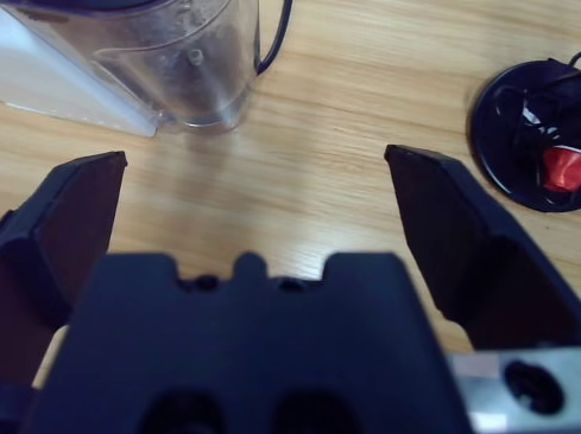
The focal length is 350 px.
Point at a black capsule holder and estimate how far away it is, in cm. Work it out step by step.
Pixel: (548, 136)
Endpoints: (542, 61), (542, 211)
Size in the image = 211 − 61 = 150 px
True size ≈ 11.1 cm
Distance from the camera = focal length × true size / size in the image = 350 × 11.1 / 150 = 25.9 cm
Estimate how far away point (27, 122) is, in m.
0.281
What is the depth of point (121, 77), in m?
0.163
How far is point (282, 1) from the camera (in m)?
0.284
